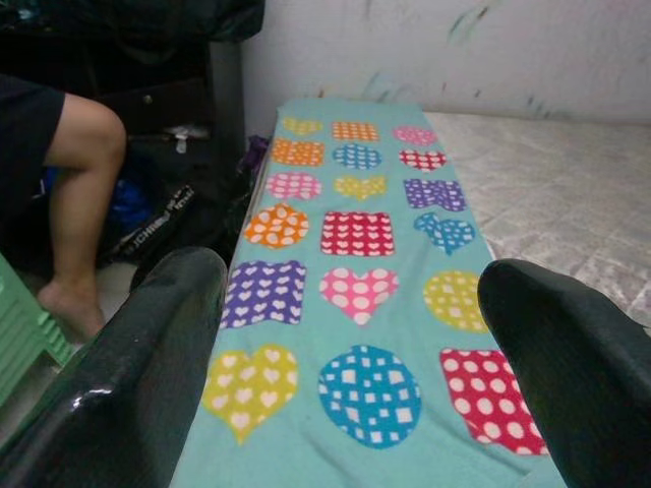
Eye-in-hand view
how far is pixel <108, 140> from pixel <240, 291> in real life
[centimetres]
approx. 47.2 centimetres
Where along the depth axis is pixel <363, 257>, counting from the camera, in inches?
approx. 28.6 inches
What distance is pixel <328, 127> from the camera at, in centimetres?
approx. 120.2 centimetres
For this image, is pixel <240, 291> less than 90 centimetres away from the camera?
yes
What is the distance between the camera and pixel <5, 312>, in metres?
approx. 0.812 metres
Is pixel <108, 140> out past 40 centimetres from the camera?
yes
